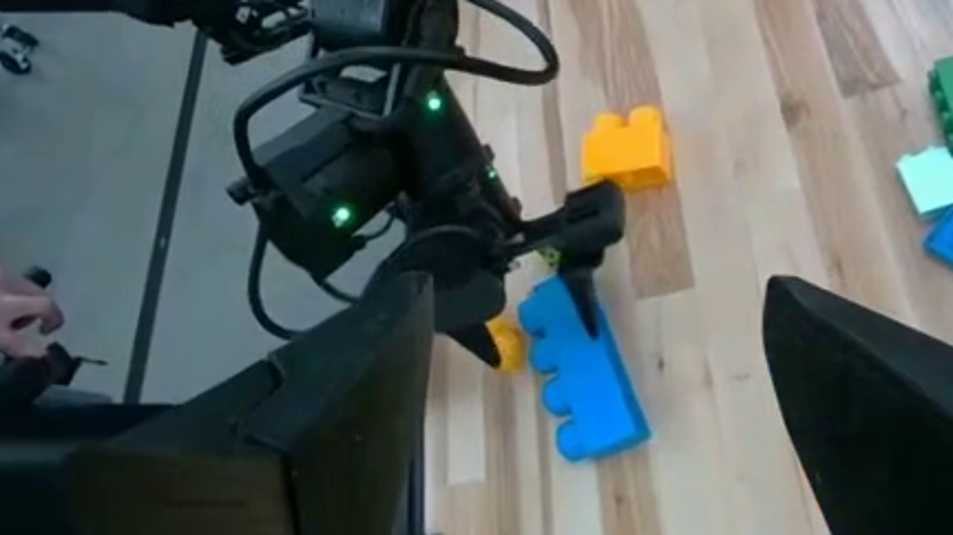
- With col = int(2 * x / width), which index would the orange block at pixel <629, 142> get, column 1 or column 0?
= column 1
- Swinging the camera left or right: which one points it more at the orange block at pixel <629, 142>?
= right
